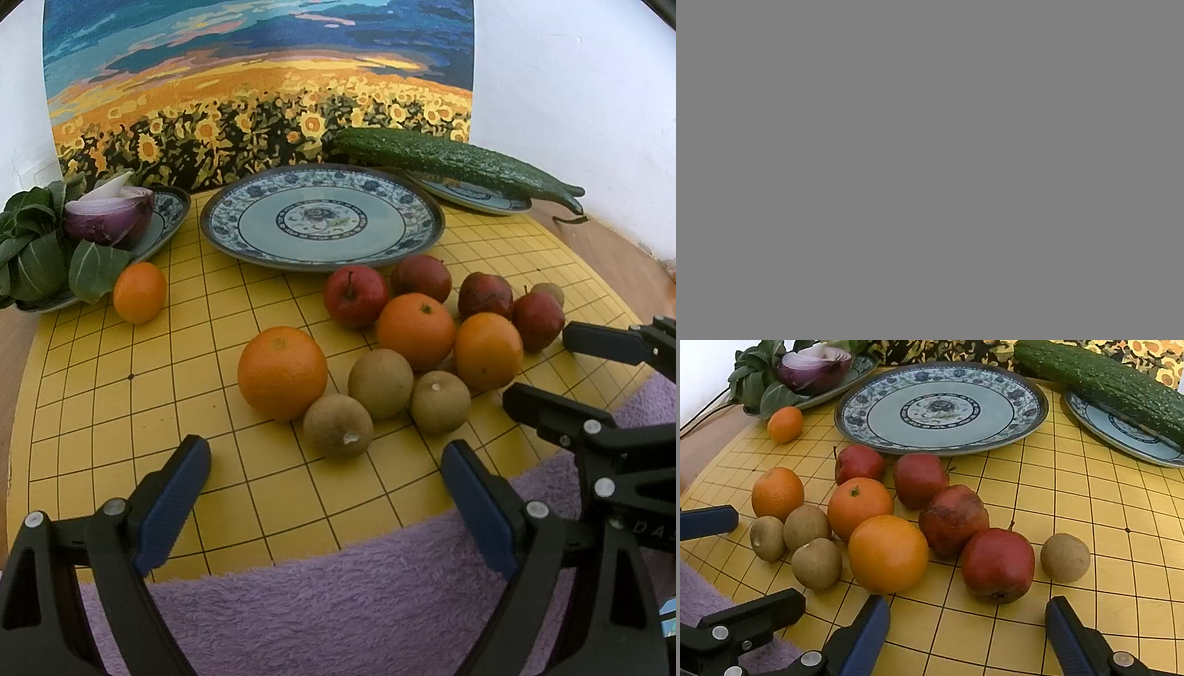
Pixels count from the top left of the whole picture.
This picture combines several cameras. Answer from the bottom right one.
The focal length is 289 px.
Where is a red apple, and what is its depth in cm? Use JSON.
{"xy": [998, 565], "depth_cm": 10.8}
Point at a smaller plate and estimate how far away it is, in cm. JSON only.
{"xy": [1123, 433], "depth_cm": 22.1}
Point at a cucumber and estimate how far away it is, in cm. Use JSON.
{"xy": [1133, 400], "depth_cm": 19.7}
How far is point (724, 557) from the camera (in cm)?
13.6
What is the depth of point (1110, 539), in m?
0.15
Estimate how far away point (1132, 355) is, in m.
0.25
